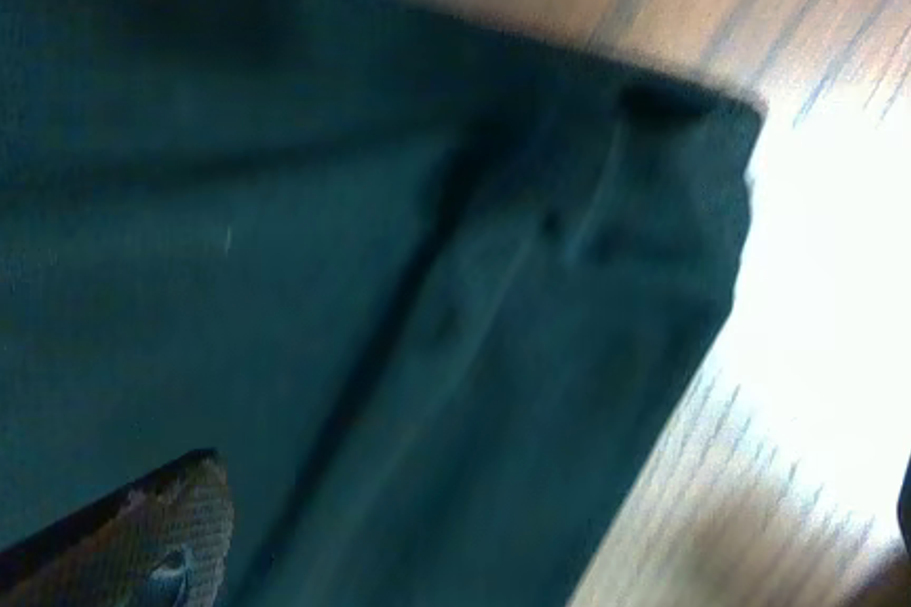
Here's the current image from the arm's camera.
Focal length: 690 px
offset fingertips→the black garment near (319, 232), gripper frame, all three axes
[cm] left 6.3, up 0.2 and forward 9.2
